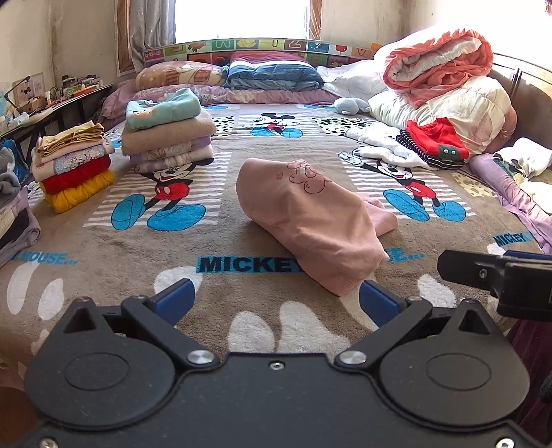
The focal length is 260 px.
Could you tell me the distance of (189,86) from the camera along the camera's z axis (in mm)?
1318

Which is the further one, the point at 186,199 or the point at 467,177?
the point at 467,177

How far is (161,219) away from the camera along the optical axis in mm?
457

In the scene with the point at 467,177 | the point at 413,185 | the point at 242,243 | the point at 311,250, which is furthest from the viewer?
the point at 467,177

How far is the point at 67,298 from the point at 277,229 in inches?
14.47

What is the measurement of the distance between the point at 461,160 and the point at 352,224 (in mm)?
648

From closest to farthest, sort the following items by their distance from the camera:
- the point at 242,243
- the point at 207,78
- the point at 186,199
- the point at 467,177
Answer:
the point at 242,243
the point at 186,199
the point at 467,177
the point at 207,78

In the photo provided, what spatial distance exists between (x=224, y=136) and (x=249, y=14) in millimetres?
1426

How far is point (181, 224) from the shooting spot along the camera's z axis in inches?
17.63

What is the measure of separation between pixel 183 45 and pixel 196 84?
1.675 ft

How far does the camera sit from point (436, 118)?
30.00 inches

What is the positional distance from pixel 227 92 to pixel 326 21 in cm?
102.5

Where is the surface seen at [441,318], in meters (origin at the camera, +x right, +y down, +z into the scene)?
(0.062, 0.036, 0.078)

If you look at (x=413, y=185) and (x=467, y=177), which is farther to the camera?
(x=467, y=177)

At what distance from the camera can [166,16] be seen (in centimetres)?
125.3

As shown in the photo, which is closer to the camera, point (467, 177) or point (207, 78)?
point (467, 177)

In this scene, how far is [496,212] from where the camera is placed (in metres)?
0.52

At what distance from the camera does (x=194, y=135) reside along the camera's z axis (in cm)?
60.9

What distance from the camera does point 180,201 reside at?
50.5cm

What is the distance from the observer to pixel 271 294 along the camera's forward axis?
1.121 feet

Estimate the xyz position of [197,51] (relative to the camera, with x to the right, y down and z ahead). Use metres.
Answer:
(-0.579, -1.242, 1.504)

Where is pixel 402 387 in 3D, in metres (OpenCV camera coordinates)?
(0.029, 0.039, 0.045)

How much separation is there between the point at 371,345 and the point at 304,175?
335 mm
